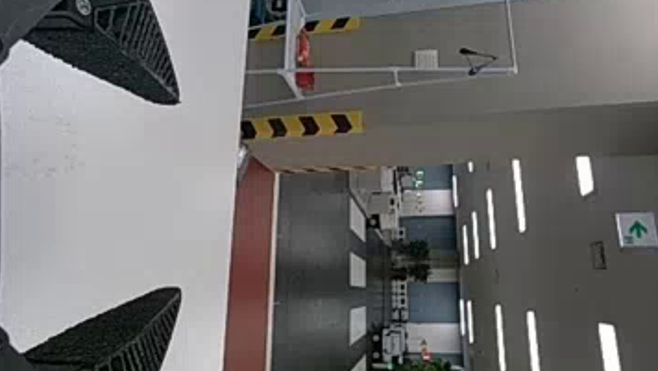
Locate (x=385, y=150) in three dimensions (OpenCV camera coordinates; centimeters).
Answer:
(36.4, -22.5, 258.2)

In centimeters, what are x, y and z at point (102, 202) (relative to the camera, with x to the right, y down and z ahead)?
(-19.5, 1.4, 34.7)

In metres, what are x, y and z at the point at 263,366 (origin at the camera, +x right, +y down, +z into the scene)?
(-0.474, 1.314, 2.878)

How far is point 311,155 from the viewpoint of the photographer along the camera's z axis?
2.702m

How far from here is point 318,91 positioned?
2.294 meters

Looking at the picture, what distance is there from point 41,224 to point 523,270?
21.914 feet

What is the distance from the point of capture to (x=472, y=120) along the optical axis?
2146 millimetres

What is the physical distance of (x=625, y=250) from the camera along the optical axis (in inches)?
121.32

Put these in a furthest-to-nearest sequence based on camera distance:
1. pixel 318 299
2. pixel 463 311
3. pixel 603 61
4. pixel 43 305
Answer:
1. pixel 463 311
2. pixel 318 299
3. pixel 603 61
4. pixel 43 305

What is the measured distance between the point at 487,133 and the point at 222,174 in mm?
2055

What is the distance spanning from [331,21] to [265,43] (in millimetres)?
424

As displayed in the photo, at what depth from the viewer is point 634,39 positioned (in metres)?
2.000

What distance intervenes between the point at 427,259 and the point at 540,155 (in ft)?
36.254

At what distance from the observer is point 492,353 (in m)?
8.445

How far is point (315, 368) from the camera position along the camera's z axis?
416.2 cm

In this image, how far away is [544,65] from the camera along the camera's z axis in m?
2.065

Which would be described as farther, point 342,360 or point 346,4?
point 342,360

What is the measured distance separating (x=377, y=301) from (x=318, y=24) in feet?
28.620

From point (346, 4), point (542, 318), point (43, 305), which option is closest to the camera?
point (43, 305)

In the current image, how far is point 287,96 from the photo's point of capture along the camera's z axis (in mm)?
2311

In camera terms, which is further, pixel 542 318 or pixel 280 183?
pixel 542 318

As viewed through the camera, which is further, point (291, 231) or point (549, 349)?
point (549, 349)

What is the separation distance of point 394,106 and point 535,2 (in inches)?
37.50
